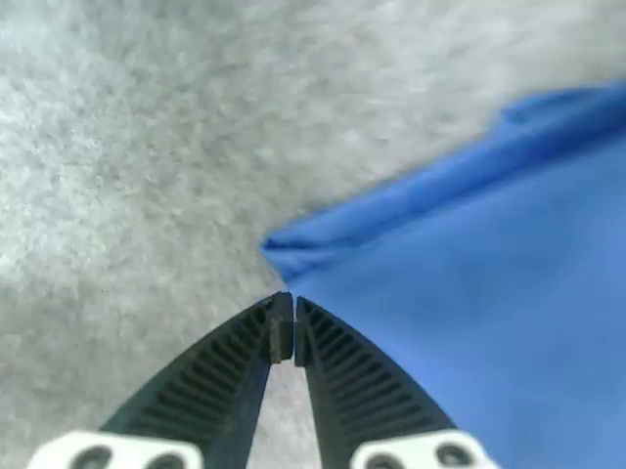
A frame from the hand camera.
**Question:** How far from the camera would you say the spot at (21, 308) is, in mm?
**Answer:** 175 millimetres.

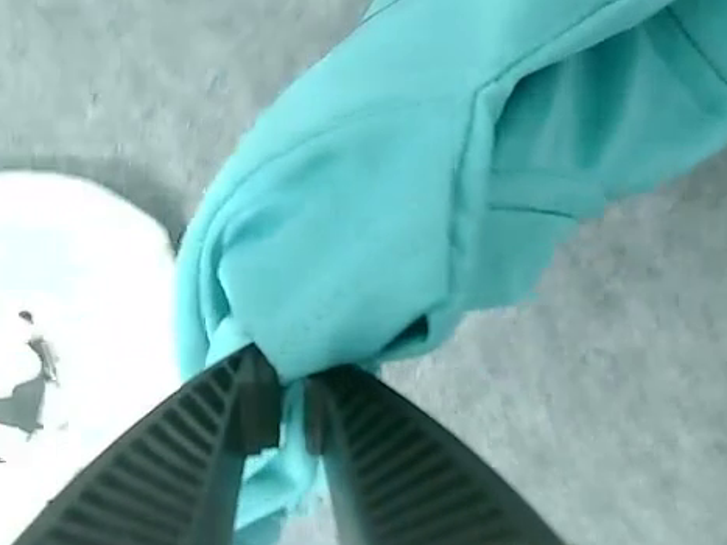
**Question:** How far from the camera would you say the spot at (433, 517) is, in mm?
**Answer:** 91 millimetres.

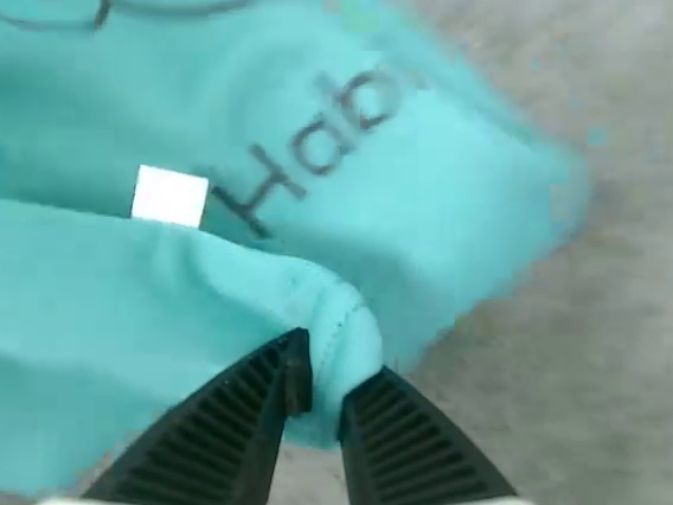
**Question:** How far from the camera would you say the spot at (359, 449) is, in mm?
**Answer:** 95 millimetres.

